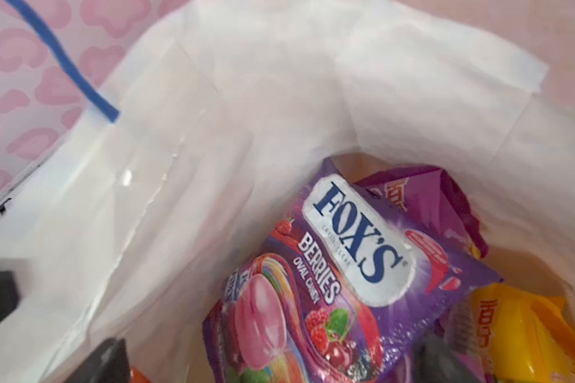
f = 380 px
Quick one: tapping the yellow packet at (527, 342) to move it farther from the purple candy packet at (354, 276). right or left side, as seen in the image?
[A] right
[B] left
B
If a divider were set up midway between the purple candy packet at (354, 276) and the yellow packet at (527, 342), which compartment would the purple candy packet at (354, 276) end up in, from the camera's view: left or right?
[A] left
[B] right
A
